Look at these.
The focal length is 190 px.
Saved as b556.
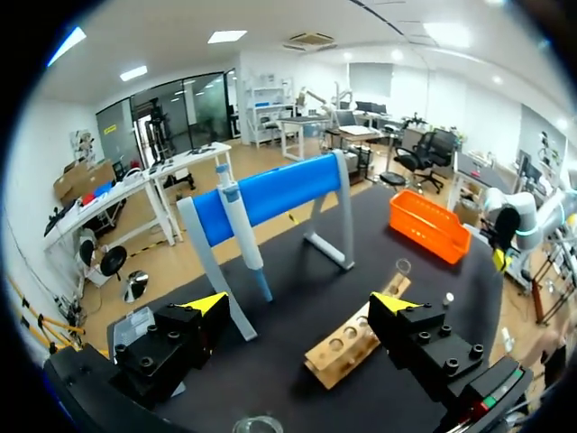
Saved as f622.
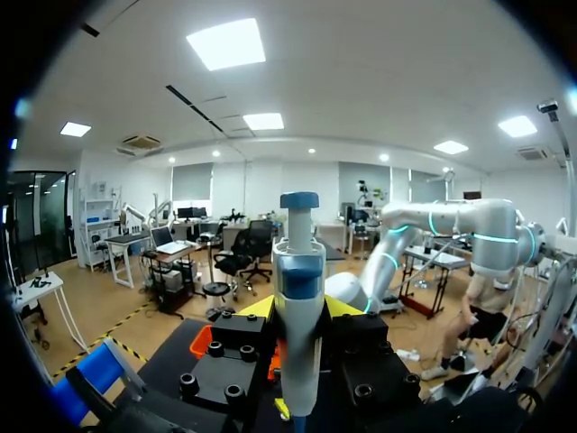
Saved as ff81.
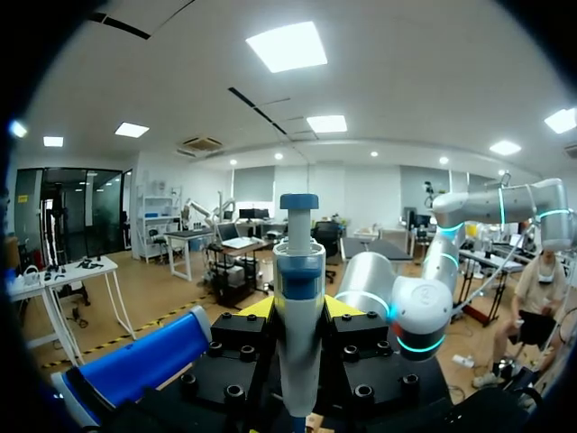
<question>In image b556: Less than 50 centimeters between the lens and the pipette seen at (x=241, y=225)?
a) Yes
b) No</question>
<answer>a</answer>
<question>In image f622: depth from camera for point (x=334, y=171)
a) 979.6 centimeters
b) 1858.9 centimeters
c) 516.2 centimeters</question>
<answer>c</answer>
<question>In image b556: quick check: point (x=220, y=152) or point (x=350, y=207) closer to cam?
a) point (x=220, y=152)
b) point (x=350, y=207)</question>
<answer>b</answer>
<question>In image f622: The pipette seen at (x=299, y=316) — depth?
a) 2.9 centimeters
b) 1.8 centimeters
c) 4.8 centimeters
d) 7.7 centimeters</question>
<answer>d</answer>
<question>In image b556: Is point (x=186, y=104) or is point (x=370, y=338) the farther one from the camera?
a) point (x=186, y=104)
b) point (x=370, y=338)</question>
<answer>a</answer>
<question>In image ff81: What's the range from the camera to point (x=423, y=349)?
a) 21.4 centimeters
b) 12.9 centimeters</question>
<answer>a</answer>
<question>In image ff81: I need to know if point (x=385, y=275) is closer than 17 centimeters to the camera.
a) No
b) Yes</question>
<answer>a</answer>
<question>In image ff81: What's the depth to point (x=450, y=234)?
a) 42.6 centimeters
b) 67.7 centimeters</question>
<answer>a</answer>
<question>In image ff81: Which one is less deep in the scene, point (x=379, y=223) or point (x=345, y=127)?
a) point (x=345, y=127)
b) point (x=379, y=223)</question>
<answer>a</answer>
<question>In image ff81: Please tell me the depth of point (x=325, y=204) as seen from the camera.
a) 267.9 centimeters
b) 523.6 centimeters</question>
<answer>b</answer>
